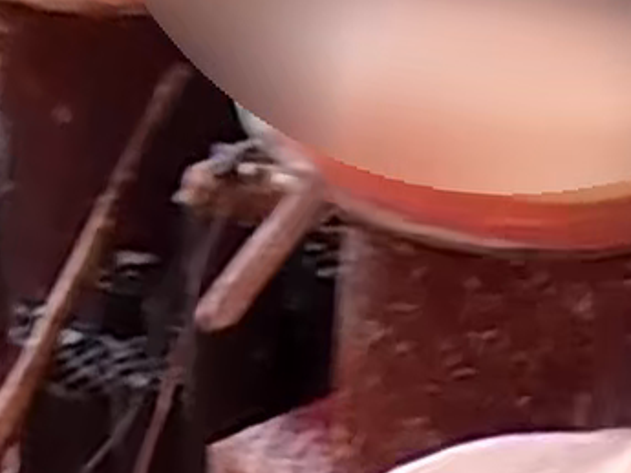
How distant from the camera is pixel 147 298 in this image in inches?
61.80

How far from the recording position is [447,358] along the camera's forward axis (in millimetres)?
952

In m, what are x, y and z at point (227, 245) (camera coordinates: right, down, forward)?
(-0.086, 0.009, 1.237)

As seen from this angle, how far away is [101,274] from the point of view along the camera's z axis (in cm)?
158.1

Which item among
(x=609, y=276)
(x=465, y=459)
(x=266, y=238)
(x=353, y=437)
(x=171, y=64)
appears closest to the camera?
(x=465, y=459)

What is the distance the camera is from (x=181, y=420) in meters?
1.381

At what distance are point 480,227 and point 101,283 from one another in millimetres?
842

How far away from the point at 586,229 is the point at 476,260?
89mm

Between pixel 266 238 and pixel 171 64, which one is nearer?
pixel 266 238

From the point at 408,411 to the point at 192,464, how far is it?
1.594ft

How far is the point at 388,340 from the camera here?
986mm

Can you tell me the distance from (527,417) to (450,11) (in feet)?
1.772

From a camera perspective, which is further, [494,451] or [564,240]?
[564,240]

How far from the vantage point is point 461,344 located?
0.936 m

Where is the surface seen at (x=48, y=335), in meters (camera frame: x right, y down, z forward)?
(-0.337, 0.124, 1.589)

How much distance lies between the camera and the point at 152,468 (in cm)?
143.6

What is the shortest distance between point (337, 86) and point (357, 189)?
2.733 ft

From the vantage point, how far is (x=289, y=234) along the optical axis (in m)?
0.784

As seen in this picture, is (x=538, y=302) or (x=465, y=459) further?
(x=538, y=302)

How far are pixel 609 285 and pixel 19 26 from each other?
95.4cm

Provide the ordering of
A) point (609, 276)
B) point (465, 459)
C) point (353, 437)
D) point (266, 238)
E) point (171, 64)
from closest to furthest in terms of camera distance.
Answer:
point (465, 459) → point (266, 238) → point (609, 276) → point (353, 437) → point (171, 64)

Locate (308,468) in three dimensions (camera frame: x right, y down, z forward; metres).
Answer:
(-0.007, 0.215, 1.171)

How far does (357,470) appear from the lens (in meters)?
1.095
